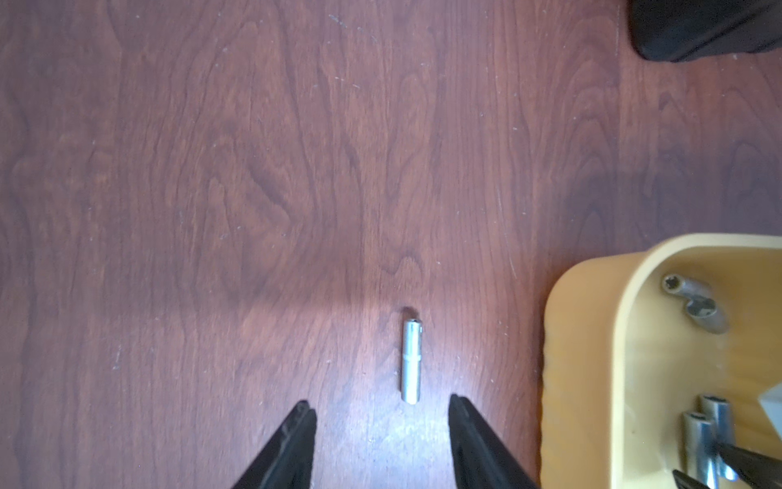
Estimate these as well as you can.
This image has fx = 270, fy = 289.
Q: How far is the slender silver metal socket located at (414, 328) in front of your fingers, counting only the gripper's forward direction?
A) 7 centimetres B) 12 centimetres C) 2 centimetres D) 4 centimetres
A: A
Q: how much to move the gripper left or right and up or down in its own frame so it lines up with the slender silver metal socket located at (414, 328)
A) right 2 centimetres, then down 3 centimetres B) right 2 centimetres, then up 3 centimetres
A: A
